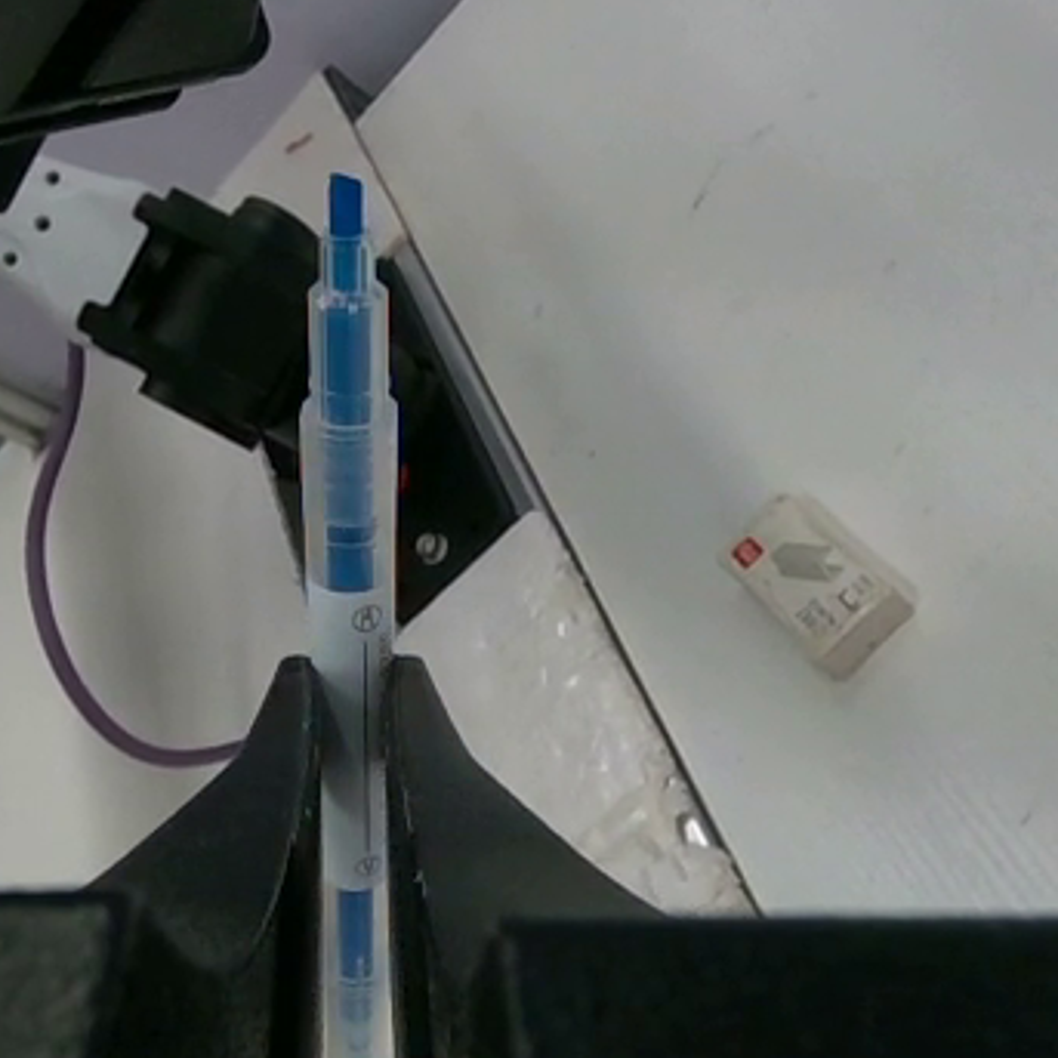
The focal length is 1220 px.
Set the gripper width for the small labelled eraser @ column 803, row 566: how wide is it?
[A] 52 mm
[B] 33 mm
[B]
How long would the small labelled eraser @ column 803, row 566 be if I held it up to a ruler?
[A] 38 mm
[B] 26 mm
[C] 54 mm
[C]
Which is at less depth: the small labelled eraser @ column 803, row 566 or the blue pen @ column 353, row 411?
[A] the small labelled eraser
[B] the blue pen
[B]
